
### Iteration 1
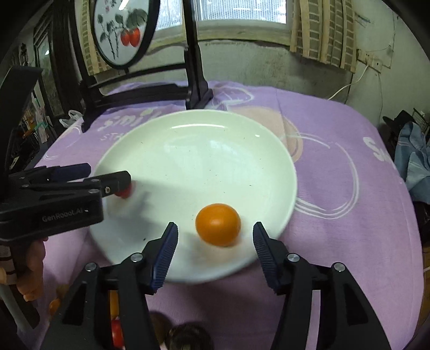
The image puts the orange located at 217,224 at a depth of 0.128 meters.

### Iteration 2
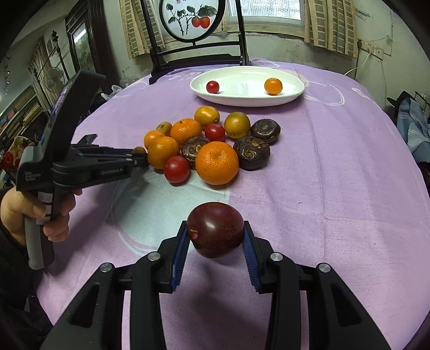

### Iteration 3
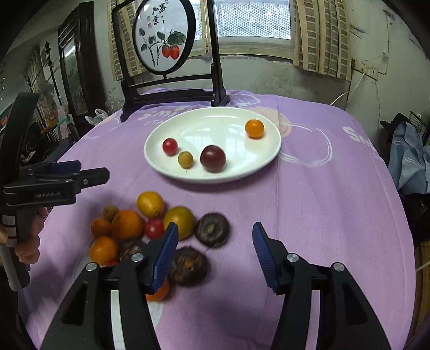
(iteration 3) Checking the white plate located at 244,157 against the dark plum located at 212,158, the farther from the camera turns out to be the white plate.
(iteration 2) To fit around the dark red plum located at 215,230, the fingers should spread 0.036 meters.
